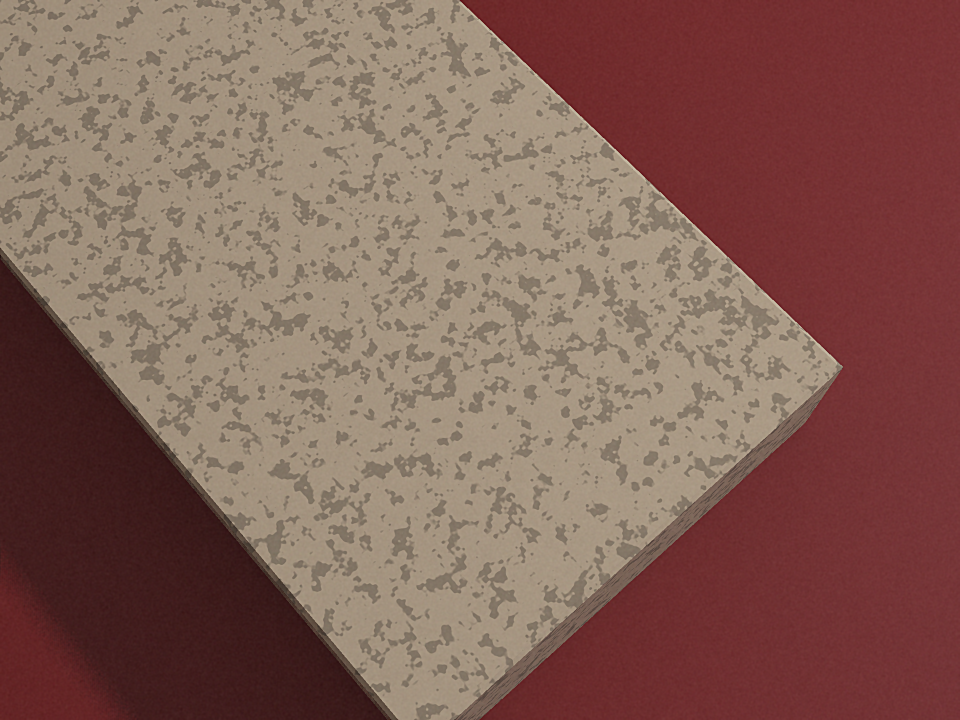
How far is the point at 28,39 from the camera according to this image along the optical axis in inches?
10.54

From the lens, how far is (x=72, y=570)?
0.870 feet

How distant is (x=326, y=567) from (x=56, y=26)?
12.0 centimetres

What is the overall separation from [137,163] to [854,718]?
167mm

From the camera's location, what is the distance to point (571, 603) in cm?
22.9

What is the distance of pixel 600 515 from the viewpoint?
23.4 cm

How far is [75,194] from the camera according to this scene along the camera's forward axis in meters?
0.256

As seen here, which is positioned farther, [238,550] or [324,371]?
[238,550]

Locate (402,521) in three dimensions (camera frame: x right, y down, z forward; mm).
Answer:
(-13, 27, 234)

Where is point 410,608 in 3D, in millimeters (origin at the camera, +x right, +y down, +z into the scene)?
(-11, 41, 229)

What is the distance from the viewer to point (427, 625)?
0.747ft

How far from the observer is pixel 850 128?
29.7cm

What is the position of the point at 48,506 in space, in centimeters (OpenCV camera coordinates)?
(-8.4, 2.8, 27.0)

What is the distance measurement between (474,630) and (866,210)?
12.8 cm

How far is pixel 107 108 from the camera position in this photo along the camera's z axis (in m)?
0.262

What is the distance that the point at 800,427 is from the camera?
0.274 meters

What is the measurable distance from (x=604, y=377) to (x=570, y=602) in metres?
0.040

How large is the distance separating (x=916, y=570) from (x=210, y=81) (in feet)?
0.535

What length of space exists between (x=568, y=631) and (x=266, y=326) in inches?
3.01
